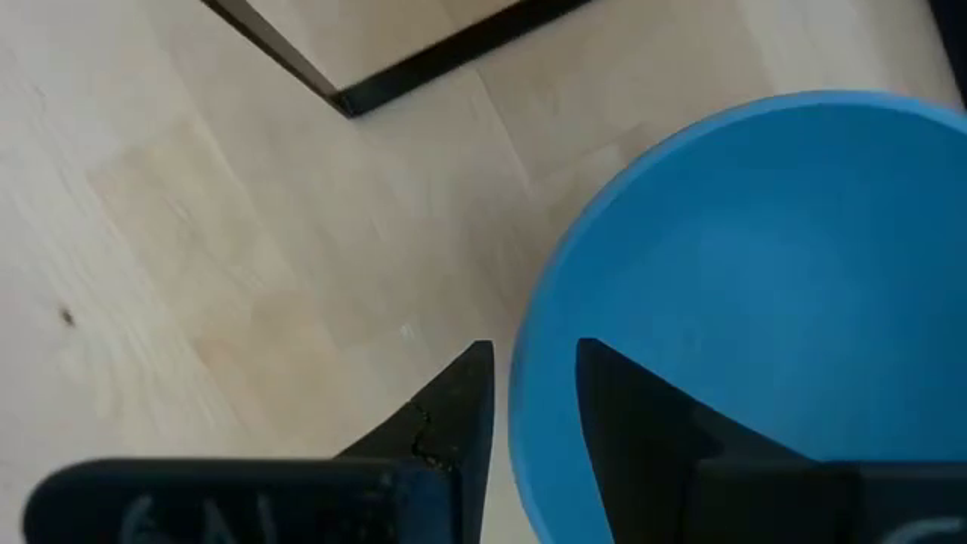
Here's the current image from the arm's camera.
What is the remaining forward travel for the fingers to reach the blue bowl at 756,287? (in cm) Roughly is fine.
About 7 cm along the axis.
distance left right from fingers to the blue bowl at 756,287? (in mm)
86 mm right, roughly.
